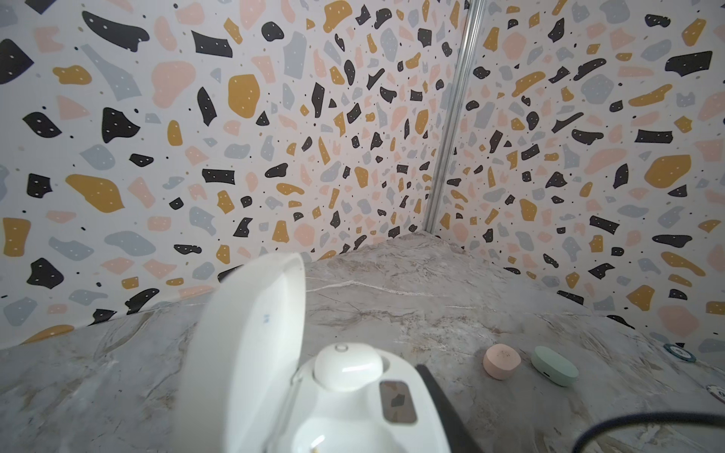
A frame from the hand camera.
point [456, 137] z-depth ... 0.821 m
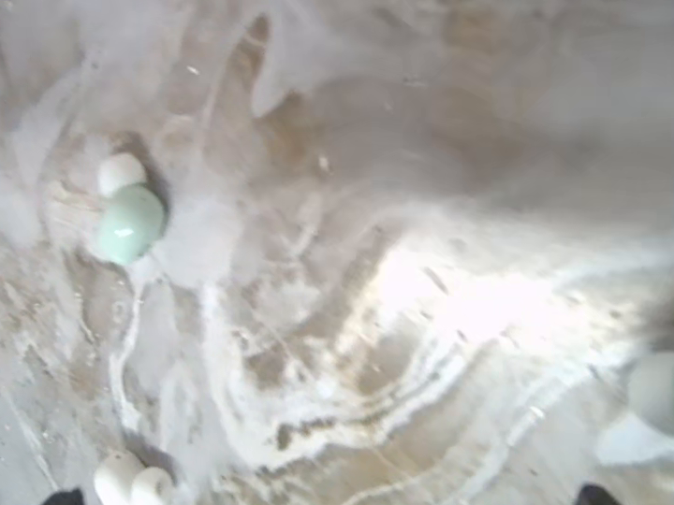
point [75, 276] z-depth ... 0.208 m
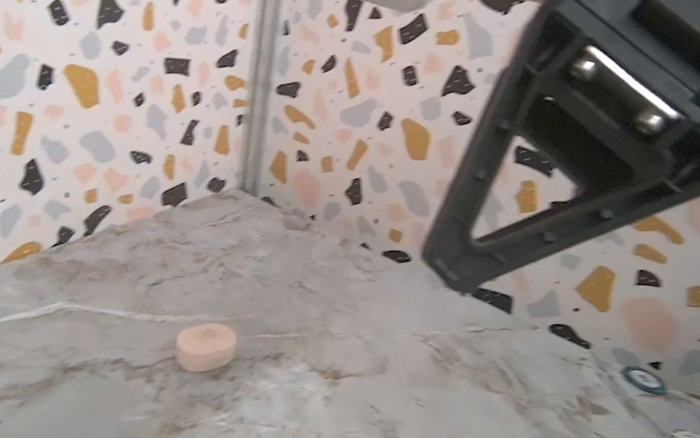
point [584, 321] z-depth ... 0.757 m
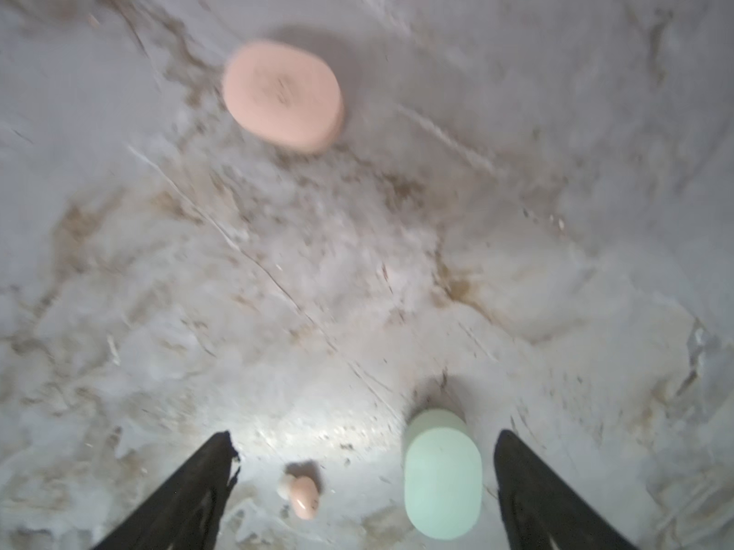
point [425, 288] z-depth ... 0.176 m
